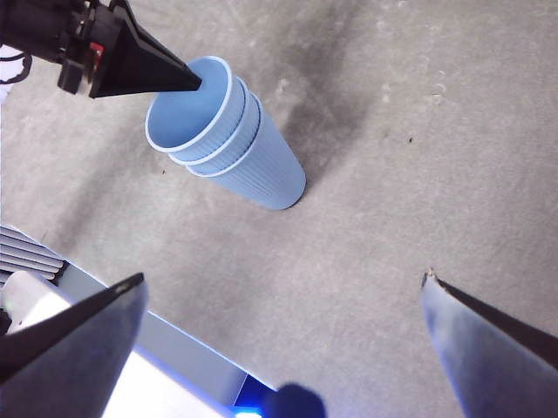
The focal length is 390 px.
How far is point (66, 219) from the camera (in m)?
0.551
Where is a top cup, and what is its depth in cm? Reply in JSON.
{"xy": [188, 124], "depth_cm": 32.3}
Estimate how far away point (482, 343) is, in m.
0.085
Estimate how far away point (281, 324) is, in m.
0.362
